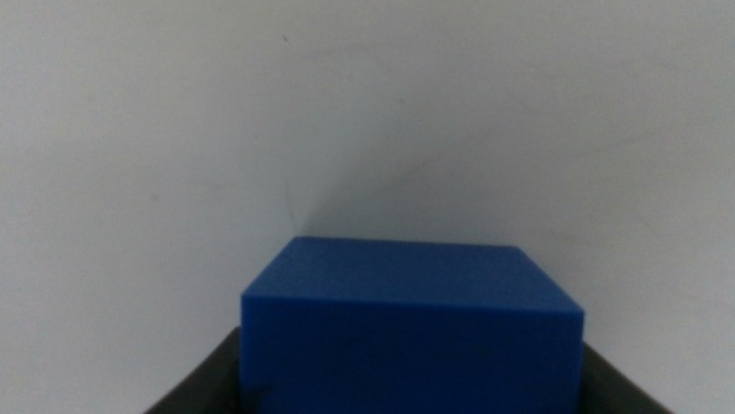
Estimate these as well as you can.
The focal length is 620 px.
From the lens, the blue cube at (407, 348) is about 3.7 inches away.
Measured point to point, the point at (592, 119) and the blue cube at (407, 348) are 3.0 inches apart.
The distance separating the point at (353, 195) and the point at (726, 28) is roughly 3.5 inches.
